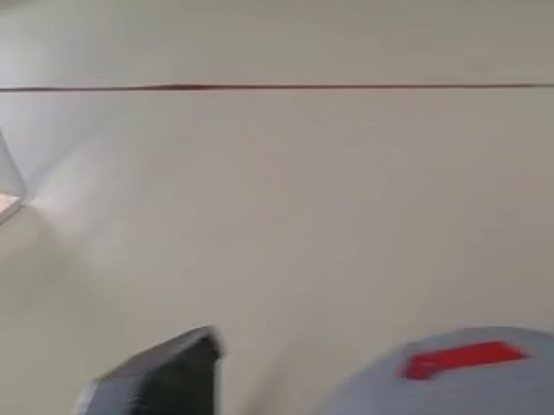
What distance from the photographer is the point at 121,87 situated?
0.313 metres

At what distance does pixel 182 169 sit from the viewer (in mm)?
236

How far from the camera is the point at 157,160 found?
246mm

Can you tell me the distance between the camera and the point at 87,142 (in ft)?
0.900

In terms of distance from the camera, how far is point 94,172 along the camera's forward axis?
252 millimetres

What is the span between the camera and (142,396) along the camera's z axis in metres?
0.076

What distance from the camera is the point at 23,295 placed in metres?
0.197

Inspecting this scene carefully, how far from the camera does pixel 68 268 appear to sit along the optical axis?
204 mm

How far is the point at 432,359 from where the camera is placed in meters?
0.090
